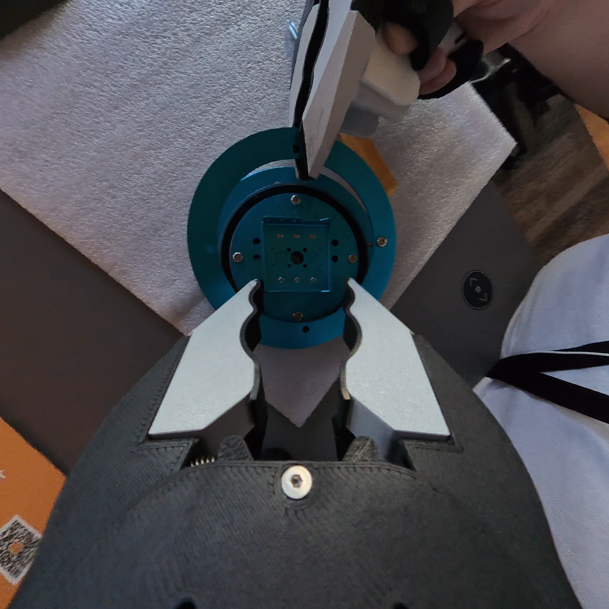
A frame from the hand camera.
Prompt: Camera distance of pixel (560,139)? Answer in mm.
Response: 1257

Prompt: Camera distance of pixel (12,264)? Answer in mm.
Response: 143

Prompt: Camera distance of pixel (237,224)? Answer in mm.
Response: 147

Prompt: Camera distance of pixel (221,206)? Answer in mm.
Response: 142

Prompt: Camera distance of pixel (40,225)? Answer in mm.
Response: 147

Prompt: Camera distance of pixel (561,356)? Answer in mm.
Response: 174

